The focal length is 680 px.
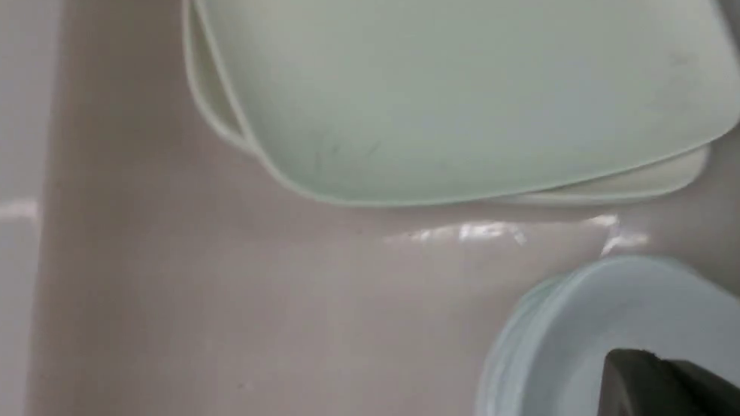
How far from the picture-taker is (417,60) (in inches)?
11.77

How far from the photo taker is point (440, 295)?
294 mm

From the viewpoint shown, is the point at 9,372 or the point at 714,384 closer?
the point at 714,384

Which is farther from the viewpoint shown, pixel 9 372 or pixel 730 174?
pixel 730 174

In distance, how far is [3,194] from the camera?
26.9 centimetres

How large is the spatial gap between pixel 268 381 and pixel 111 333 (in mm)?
63

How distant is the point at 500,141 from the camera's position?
294mm

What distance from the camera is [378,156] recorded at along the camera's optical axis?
276mm

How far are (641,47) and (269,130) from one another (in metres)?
0.18

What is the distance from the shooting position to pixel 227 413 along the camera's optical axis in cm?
26.8

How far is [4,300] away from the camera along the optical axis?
0.857 ft

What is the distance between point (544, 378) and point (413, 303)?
6.6 centimetres

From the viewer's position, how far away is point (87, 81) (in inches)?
11.27

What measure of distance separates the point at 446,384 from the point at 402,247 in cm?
6.1

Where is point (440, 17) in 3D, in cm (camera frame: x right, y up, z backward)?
(3.2, 8.5, -30.6)

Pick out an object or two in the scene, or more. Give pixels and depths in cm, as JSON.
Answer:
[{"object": "dishes", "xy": [587, 349], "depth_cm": 25.8}]

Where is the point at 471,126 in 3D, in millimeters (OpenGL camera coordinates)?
(44, 35, -294)

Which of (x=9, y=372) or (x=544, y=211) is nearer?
(x=9, y=372)
